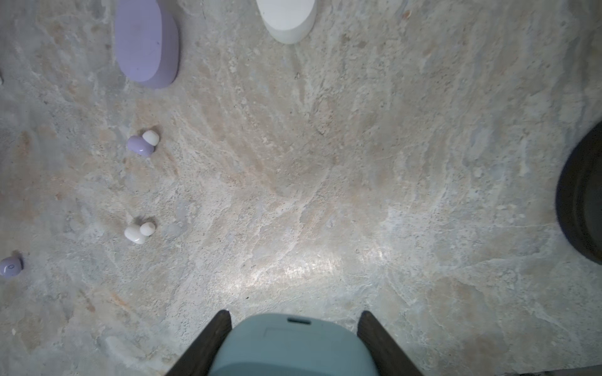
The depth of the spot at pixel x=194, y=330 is 22.7cm.
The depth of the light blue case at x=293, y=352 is 6.8cm.
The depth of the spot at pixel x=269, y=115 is 17.7cm.
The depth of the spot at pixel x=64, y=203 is 22.6cm.
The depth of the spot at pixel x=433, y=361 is 19.1cm.
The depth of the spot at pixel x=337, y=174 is 17.6cm.
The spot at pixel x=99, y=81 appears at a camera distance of 19.6cm.
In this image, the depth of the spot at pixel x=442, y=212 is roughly 16.9cm.
